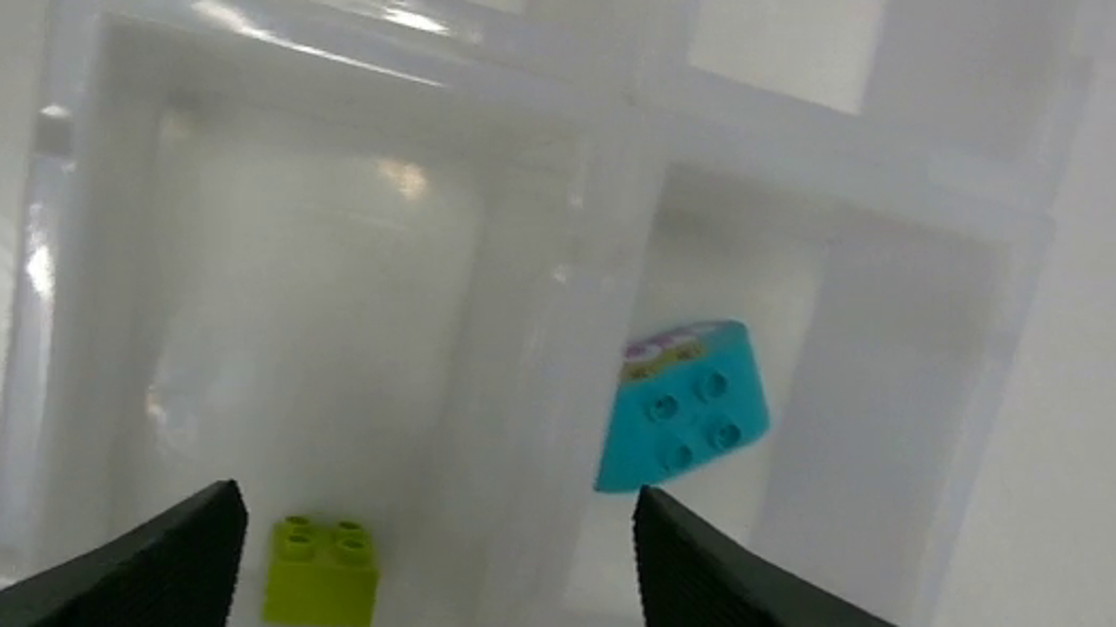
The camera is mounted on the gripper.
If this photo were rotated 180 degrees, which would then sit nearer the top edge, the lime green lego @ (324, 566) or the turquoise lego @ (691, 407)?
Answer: the lime green lego
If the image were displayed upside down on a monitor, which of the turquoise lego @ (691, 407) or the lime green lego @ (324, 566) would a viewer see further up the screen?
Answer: the lime green lego
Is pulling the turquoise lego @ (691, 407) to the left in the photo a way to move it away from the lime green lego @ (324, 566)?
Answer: no
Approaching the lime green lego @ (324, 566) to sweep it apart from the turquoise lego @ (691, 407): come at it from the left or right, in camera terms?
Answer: right
